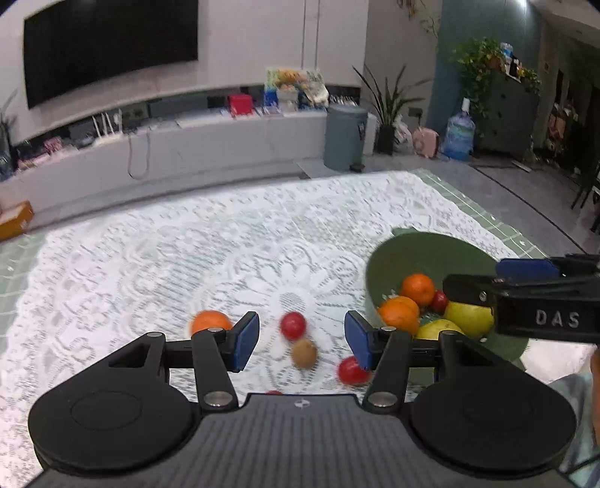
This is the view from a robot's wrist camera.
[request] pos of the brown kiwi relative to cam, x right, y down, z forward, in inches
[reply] (0.1, 4.0, 10.3)
